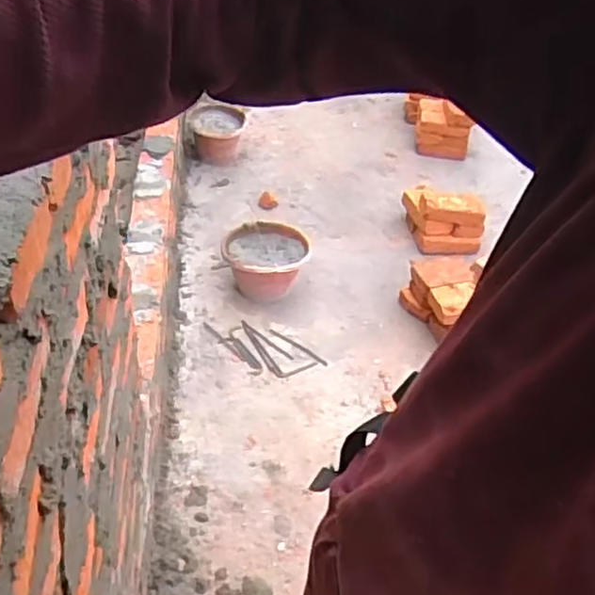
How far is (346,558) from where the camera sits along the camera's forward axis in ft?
1.137

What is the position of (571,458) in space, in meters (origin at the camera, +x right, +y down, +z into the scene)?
(0.089, 0.052, 0.221)

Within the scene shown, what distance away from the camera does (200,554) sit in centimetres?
139.6

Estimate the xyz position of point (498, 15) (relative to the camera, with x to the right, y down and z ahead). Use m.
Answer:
(0.077, -0.108, 0.249)

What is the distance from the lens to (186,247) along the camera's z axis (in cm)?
211.0

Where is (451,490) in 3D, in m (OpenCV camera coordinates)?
(0.064, 0.080, 0.282)

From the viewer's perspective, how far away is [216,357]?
179.2 centimetres

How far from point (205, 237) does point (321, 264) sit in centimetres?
39.1

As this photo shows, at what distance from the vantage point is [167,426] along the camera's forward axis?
1611 millimetres

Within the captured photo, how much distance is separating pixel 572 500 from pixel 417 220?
1964 millimetres

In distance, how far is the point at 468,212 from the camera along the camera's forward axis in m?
2.134

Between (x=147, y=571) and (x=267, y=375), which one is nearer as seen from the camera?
(x=147, y=571)

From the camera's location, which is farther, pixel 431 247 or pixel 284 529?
pixel 431 247

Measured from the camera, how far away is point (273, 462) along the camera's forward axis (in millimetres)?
1567

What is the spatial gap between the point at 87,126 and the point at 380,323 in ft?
5.508

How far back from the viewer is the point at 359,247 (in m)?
2.180

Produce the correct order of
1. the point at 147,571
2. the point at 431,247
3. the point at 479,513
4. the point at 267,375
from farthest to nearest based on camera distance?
the point at 431,247
the point at 267,375
the point at 147,571
the point at 479,513

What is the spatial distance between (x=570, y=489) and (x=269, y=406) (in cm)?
148.9

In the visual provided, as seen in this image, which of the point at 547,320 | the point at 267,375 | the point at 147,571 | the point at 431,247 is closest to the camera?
the point at 547,320

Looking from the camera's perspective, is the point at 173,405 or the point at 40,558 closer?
the point at 40,558

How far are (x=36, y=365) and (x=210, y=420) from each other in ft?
3.921

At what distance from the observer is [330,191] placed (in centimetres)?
236.4

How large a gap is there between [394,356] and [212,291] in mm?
577
